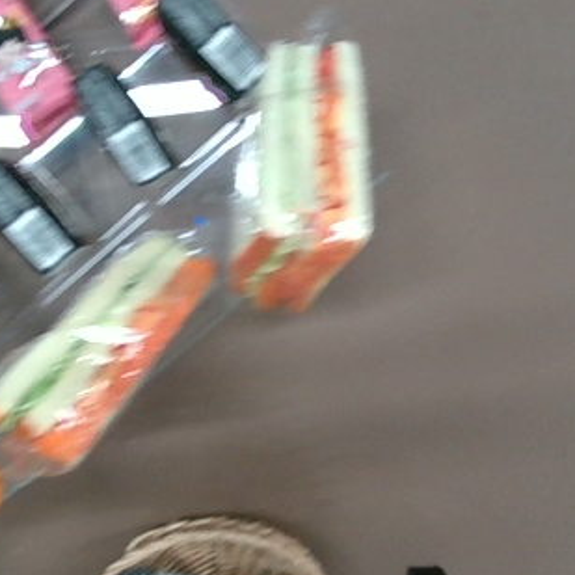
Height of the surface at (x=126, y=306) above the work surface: 19.5 centimeters
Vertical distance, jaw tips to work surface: 42.2 centimeters
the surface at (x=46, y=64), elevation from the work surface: 6.5 centimeters
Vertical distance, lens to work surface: 56.8 centimeters
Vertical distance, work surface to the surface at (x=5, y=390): 25.1 centimeters
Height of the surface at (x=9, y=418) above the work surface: 25.7 centimeters
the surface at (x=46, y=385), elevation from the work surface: 24.1 centimeters
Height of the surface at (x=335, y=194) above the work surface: 24.1 centimeters
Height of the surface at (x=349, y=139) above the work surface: 21.3 centimeters
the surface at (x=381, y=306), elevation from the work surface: 0.0 centimeters
